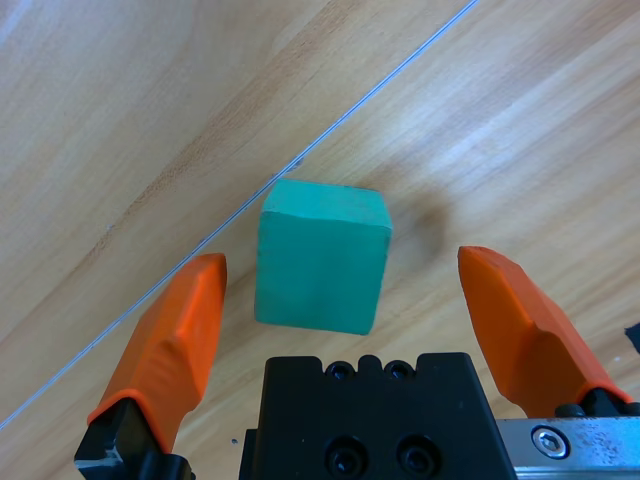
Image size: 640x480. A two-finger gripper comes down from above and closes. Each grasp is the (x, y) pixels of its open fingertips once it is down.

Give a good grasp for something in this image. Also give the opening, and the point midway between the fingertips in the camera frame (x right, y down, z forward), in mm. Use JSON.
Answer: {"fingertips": [[240, 230], [403, 250]], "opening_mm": 63, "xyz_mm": [1, -1, 153]}

